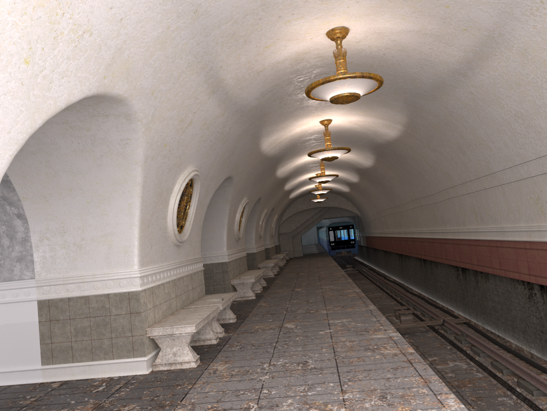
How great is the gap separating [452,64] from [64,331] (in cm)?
615

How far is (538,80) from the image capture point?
221 inches

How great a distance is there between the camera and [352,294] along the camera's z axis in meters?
10.6

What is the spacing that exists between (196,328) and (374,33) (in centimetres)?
442

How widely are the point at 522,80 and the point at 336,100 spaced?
2.29 m

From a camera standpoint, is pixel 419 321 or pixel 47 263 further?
pixel 419 321

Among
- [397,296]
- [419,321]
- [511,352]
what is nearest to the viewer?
[511,352]

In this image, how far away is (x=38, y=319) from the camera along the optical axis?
18.8 feet

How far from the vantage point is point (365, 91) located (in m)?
6.03

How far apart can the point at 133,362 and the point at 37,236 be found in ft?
6.27

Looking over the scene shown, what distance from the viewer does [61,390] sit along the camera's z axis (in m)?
5.22

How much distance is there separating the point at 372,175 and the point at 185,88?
12998 millimetres

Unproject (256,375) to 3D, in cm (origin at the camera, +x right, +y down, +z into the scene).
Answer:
(-18, 181, 504)

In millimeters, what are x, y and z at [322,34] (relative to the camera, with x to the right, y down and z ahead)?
(644, -2223, 6170)

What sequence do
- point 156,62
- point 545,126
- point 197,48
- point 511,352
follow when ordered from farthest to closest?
point 511,352, point 545,126, point 197,48, point 156,62

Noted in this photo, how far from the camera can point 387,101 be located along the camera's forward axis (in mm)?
9109

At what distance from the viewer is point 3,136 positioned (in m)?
3.04

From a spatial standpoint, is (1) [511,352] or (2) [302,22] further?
(1) [511,352]

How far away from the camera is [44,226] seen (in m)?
5.75

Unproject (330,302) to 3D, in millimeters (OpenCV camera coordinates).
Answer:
(1180, 1999, 9823)

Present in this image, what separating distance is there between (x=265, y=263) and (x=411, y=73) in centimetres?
1165

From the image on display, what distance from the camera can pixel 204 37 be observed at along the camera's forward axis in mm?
4825

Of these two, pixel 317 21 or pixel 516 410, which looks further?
pixel 516 410
